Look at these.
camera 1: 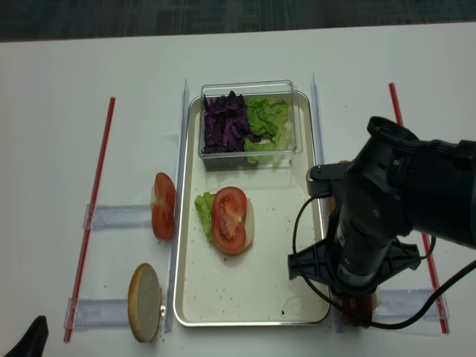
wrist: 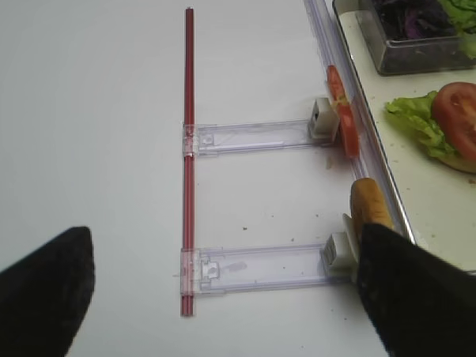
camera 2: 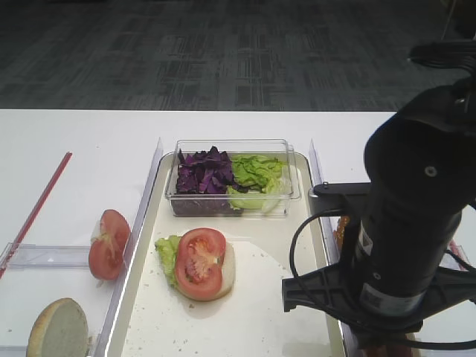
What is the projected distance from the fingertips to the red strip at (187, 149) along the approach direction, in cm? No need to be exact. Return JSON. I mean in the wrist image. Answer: {"estimate_cm": 24}
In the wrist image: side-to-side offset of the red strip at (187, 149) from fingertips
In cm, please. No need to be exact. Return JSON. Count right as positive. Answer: {"right_cm": -3}
